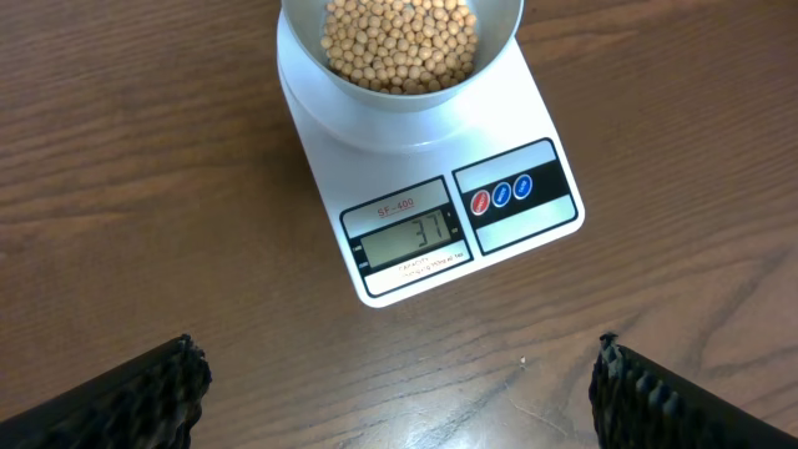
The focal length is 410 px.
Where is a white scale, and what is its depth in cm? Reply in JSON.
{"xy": [447, 186], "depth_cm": 25.2}
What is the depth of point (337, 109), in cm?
22.7
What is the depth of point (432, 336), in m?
0.258
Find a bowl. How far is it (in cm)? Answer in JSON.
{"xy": [306, 18], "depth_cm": 21.3}
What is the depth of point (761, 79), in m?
0.301
